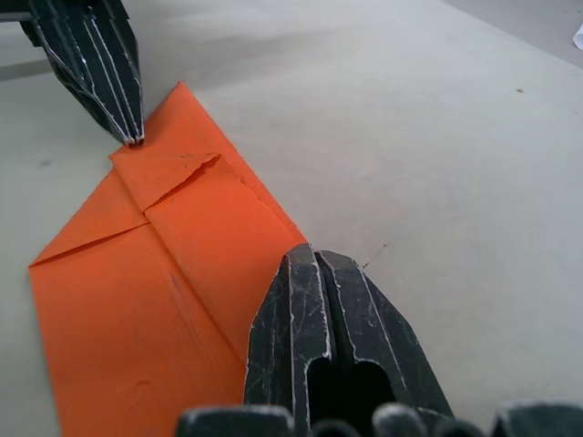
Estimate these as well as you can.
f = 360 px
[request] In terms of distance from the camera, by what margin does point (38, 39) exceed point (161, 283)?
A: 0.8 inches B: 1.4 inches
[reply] B
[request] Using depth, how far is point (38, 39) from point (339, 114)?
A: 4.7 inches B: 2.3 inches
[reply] A
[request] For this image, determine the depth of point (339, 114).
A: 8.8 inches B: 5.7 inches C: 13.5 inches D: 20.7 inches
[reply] B
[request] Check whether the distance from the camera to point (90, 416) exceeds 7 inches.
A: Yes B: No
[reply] B
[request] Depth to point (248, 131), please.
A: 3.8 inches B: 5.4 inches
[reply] B
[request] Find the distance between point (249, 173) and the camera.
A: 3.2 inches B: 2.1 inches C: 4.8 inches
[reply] C
